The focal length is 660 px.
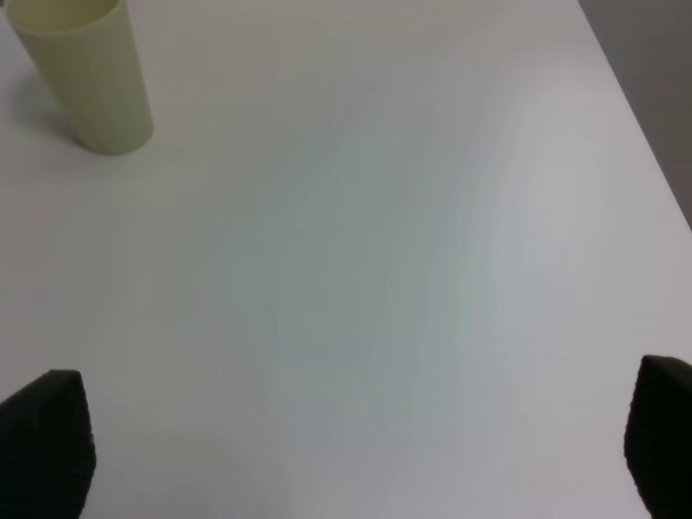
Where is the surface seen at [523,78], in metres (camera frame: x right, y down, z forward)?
(0.134, -0.139, 0.505)

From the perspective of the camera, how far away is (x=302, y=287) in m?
0.374

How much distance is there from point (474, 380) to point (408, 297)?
2.35 inches

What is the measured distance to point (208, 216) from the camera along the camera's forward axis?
0.401 m

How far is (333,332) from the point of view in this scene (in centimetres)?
35.7

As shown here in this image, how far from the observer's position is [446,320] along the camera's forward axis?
36.6 centimetres

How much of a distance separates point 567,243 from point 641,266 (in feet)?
0.147

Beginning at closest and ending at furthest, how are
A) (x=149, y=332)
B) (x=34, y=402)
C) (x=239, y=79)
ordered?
(x=34, y=402), (x=149, y=332), (x=239, y=79)

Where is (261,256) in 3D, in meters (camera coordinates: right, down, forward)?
(-0.051, -0.002, 0.385)

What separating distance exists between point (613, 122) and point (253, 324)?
11.94 inches

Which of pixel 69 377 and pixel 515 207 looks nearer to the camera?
pixel 69 377

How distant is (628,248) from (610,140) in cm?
9.9

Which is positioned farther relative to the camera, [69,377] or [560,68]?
[560,68]

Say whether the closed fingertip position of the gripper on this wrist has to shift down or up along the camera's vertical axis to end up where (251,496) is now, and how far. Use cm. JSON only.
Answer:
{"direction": "down", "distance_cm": 7.8}

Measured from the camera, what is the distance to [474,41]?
52.9 cm

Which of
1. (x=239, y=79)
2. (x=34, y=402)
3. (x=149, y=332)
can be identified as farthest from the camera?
(x=239, y=79)

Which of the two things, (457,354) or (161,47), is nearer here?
(457,354)

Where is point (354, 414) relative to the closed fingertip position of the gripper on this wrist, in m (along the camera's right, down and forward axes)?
(0.000, 0.047, 0.209)

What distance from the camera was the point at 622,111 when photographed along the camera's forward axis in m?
0.488

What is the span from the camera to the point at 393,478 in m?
0.311

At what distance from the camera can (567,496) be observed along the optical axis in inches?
12.27

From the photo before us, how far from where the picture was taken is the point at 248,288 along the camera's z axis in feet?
1.217

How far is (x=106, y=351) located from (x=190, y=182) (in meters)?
0.125

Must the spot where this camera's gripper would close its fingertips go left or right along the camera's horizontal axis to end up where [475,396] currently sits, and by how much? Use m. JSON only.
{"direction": "right", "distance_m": 0.063}

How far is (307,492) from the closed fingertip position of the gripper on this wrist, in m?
0.201

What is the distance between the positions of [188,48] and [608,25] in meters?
0.474

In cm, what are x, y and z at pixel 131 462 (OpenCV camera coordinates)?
(-10.1, 9.4, 30.8)
